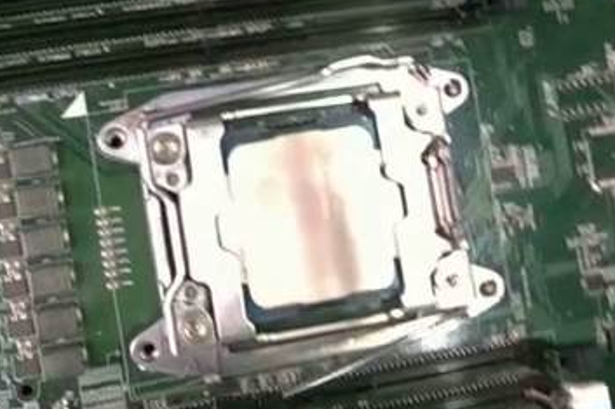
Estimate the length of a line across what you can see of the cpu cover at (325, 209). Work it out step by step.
Physical size: about 8.2 cm
Edges: (151, 244), (452, 185)
Apparent size = sqrt((452 - 151)^2 + (244 - 185)^2) = 307 px
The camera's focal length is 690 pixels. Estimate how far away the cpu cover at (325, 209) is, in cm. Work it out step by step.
Depth = focal length * physical size / apparent size = 690 * 8.2 / 307 = 18.4 cm
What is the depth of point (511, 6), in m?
0.177
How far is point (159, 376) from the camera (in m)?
0.179
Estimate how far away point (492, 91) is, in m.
0.194
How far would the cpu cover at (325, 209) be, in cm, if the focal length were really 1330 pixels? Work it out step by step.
Depth = focal length * physical size / apparent size = 1330 * 8.2 / 307 = 35.5 cm
